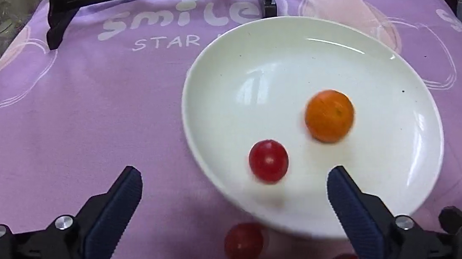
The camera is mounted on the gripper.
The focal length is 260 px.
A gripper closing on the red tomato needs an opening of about 3 centimetres.
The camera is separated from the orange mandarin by 20 centimetres.
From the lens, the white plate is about 26 centimetres away.
